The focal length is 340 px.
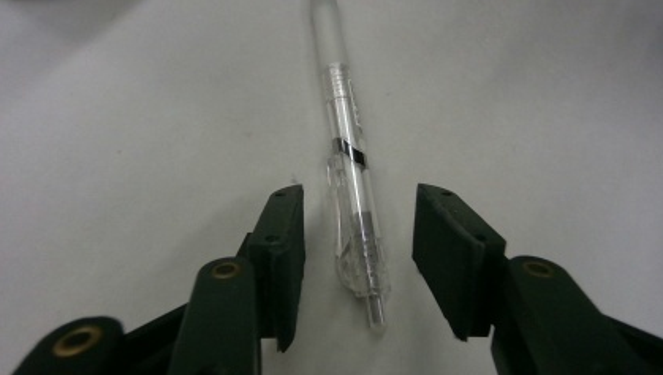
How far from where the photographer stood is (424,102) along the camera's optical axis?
5.76 inches

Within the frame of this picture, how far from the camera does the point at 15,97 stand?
12.9 centimetres

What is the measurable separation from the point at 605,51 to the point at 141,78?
21.2 cm

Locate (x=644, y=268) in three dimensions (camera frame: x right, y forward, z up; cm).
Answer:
(12.2, 13.3, -3.2)

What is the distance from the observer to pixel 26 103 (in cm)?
12.9

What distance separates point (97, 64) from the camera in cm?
13.7

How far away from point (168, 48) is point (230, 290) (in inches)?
4.79

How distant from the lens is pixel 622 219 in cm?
13.8

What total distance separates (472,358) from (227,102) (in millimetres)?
130

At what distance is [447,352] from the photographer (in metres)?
0.116

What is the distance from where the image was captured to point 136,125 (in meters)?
0.130

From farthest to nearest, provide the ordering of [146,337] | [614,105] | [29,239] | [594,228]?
[614,105] → [594,228] → [29,239] → [146,337]

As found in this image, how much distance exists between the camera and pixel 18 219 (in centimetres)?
11.6

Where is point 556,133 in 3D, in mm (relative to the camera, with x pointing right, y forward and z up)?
(98, 148, 23)

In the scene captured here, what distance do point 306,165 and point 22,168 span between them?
0.100m

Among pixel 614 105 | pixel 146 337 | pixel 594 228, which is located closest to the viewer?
pixel 146 337

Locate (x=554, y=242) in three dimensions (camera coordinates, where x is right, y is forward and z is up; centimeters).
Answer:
(8.7, 13.2, -2.2)

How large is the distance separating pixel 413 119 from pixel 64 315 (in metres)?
0.142

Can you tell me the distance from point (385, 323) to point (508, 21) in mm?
152

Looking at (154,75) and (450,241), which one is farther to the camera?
(154,75)

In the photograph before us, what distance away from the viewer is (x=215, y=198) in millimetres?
125

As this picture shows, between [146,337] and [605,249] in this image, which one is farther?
[605,249]
